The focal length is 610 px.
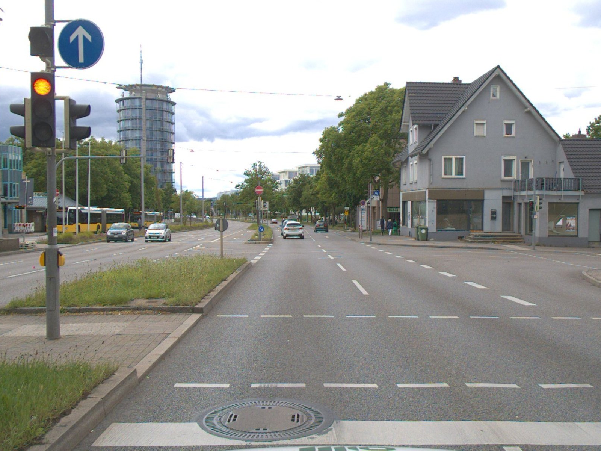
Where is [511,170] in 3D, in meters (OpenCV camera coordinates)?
(15.63, -3.88, 44.59)

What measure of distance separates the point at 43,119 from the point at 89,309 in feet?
11.3

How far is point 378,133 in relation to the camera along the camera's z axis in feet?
196

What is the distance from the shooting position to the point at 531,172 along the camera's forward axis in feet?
144

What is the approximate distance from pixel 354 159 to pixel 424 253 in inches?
1191

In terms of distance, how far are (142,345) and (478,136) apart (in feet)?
131

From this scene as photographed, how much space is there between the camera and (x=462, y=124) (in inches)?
1715

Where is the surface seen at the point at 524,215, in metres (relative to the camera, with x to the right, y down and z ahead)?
(15.76, -0.64, 42.33)

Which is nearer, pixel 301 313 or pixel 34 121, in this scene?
pixel 34 121

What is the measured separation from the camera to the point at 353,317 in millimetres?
9752

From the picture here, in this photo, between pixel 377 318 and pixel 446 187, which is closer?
pixel 377 318

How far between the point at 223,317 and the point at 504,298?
612 centimetres

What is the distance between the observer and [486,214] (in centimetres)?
4365

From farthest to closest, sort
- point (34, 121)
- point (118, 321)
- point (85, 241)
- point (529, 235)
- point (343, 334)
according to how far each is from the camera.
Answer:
1. point (85, 241)
2. point (529, 235)
3. point (118, 321)
4. point (343, 334)
5. point (34, 121)

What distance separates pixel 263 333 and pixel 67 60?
4.19 metres

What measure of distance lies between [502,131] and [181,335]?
40055 millimetres

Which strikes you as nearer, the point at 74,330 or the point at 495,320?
the point at 74,330

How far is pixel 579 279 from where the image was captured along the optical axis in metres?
17.1

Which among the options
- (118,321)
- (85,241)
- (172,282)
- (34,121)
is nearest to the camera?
(34,121)

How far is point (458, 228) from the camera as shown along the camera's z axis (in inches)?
1725

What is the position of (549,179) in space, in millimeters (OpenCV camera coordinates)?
(17211, -2999, 41424)

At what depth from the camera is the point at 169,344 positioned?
24.2 ft

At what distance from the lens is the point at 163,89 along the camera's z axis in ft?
127
